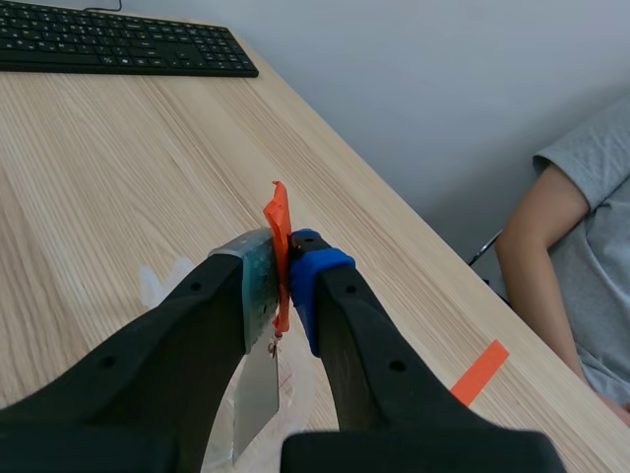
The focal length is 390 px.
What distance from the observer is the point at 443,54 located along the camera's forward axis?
0.679 m

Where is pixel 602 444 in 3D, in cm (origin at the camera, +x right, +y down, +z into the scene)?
(27.5, 20.5, 37.0)

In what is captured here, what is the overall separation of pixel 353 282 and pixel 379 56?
2.239 feet

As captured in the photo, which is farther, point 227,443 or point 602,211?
point 602,211

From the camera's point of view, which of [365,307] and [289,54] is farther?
[289,54]

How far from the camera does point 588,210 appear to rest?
67.1 cm

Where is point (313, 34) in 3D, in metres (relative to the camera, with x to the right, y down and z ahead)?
(-0.012, -0.344, 0.661)

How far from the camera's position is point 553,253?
27.55 inches

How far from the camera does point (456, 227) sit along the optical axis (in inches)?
38.05

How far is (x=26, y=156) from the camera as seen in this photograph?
328mm

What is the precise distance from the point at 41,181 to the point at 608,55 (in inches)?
33.95

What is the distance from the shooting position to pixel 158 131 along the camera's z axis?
41.6cm

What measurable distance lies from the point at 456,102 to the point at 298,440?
79.5cm

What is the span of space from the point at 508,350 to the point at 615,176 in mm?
443

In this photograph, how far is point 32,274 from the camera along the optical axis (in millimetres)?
267

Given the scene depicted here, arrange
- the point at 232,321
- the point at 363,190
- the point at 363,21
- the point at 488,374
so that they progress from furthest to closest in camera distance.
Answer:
1. the point at 363,21
2. the point at 363,190
3. the point at 488,374
4. the point at 232,321

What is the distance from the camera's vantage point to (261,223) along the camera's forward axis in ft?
1.268
